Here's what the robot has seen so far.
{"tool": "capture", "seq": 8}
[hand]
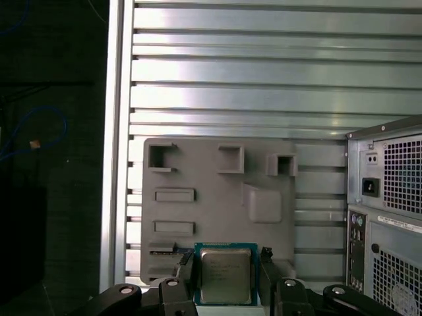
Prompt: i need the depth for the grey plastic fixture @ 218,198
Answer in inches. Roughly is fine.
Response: 15

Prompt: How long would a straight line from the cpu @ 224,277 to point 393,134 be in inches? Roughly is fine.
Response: 10

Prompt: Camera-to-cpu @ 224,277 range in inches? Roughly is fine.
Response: 6

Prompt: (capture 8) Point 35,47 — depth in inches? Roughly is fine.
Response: 50

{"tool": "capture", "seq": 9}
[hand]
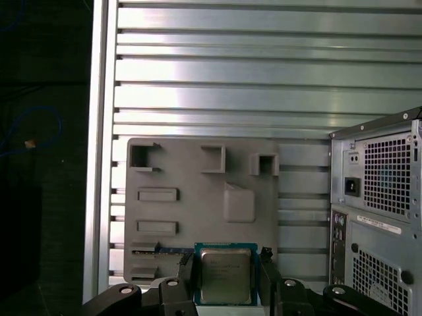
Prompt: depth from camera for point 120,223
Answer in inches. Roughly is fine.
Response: 15

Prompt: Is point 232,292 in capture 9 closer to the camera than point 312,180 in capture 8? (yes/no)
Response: yes

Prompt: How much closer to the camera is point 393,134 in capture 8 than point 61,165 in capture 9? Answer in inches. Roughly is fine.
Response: 37

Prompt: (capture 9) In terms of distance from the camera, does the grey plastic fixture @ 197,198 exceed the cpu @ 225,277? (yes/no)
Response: yes

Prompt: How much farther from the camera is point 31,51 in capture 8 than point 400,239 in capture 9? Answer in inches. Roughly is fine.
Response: 40

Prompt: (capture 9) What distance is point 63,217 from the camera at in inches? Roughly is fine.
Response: 48

